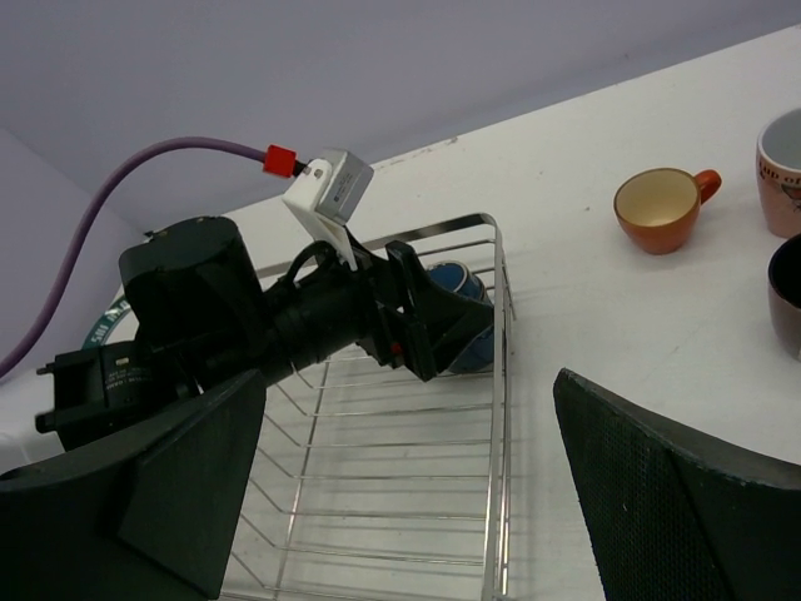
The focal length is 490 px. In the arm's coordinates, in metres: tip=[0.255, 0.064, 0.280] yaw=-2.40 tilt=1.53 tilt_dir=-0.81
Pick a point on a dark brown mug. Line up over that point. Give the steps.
Dark brown mug: at (782, 318)
Where the gripper would land: (587, 538)
Error right in the picture ≈ 0.153 m
Error up in the picture ≈ 0.102 m
Picture right, in the arm's axes = (cos(yaw), sin(yaw)) = (cos(-2.40), sin(-2.40)) = (-0.737, -0.675)
Picture up, in the arm's axes = (-sin(yaw), cos(yaw)) = (0.675, -0.737)
Move = error right × picture right + error up × picture up = 0.153 × (-0.737, -0.675) + 0.102 × (0.675, -0.737) = (-0.044, -0.178) m
Goal = tip + move = (0.255, 0.064) + (-0.044, -0.178) = (0.211, -0.114) m
Length of the move = √((-0.044)² + (-0.178)²) = 0.183 m
Lined up already (within 0.02 m)? 0.183 ≥ 0.02, so no
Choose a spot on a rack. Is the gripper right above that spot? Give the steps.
Rack: at (379, 495)
Where the gripper would land: (587, 538)
Error right in the picture ≈ -0.167 m
Error up in the picture ≈ 0.051 m
Picture right, in the arm's axes = (cos(yaw), sin(yaw)) = (cos(-2.40), sin(-2.40)) = (-0.737, -0.675)
Picture up, in the arm's axes = (-sin(yaw), cos(yaw)) = (0.675, -0.737)
Move = error right × picture right + error up × picture up = -0.167 × (-0.737, -0.675) + 0.051 × (0.675, -0.737) = (0.158, 0.075) m
Goal = tip + move = (0.255, 0.064) + (0.158, 0.075) = (0.413, 0.139) m
Length of the move = √(0.158² + 0.075²) = 0.175 m
Lined up (within 0.02 m)? 0.175 ≥ 0.02, so no
